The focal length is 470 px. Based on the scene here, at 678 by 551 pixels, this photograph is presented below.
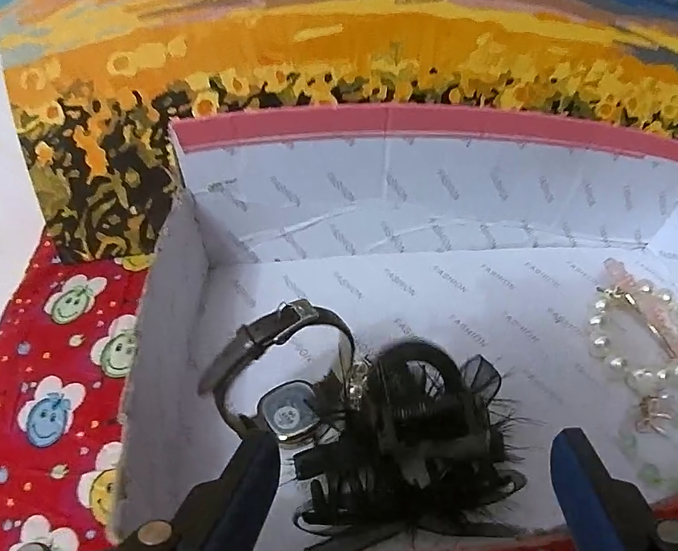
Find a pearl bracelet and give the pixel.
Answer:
[646,340]

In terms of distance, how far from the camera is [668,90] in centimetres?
21.2

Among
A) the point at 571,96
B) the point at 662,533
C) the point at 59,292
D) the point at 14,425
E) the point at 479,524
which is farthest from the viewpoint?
the point at 59,292

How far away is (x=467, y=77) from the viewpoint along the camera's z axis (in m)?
0.214

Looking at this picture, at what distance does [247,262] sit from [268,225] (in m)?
0.026

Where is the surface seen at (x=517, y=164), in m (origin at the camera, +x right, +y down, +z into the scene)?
(0.084, -0.055, 0.210)

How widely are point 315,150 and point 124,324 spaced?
0.426 ft

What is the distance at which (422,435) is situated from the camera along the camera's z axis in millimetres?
127

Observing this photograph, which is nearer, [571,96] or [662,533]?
[662,533]

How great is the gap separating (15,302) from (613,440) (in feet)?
1.093

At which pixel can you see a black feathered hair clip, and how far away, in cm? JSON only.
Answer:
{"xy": [418, 438], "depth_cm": 12.6}

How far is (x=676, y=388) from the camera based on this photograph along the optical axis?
176 mm

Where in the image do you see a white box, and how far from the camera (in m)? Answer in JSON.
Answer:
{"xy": [175, 294], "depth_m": 0.194}

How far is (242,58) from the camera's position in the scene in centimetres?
20.2

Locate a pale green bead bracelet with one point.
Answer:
(654, 438)

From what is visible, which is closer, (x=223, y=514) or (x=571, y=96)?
(x=223, y=514)

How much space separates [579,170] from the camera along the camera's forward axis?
8.26 inches

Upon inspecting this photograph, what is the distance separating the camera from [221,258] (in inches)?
9.64

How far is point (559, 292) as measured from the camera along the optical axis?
0.742 feet

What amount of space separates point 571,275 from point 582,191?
4.8 centimetres

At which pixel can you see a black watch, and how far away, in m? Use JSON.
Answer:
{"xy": [285, 393], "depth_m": 0.182}

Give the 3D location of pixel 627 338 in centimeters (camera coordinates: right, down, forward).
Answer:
(14.3, 2.9, 19.9)
